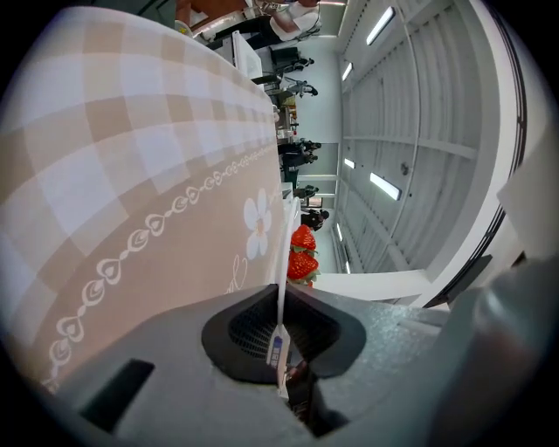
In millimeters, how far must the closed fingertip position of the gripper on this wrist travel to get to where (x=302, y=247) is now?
45

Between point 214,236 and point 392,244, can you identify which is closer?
point 214,236

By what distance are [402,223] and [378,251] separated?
45.80 inches

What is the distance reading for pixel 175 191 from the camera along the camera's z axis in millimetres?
105

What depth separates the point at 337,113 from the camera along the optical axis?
398.5 centimetres

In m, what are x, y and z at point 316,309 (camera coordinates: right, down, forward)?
(0.021, 0.052, 0.066)

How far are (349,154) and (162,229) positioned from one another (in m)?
5.579

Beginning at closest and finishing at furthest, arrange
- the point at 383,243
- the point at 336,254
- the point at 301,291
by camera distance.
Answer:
the point at 301,291 → the point at 383,243 → the point at 336,254

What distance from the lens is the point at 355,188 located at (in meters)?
4.275

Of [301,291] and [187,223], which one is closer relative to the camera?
[301,291]

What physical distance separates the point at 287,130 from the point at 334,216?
487.1cm

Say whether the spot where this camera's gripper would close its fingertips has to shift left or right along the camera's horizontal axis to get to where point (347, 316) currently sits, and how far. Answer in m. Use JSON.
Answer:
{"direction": "right", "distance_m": 0.028}

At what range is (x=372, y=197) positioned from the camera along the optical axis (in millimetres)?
3222

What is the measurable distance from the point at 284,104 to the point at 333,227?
457.9 cm

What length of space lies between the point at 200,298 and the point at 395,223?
9.752 ft

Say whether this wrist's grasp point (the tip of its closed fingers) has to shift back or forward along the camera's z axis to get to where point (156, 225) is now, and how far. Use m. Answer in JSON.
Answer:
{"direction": "back", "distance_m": 0.023}

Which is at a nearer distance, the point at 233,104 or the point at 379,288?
the point at 233,104

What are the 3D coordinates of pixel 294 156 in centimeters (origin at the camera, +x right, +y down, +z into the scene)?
(48.7, -206.9, 398.4)

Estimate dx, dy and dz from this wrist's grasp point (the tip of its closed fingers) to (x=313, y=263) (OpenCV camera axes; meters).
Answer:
(0.030, -0.005, 0.032)

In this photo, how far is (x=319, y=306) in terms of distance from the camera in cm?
6.7

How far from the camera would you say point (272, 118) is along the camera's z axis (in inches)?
15.33

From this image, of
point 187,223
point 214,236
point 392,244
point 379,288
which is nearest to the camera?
point 187,223

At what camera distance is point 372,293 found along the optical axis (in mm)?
1138

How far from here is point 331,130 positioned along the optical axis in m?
4.433

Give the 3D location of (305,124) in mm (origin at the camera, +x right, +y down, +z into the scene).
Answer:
(1000, -3770, 4424)

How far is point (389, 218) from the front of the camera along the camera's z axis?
2504 mm

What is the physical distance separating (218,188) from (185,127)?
0.286ft
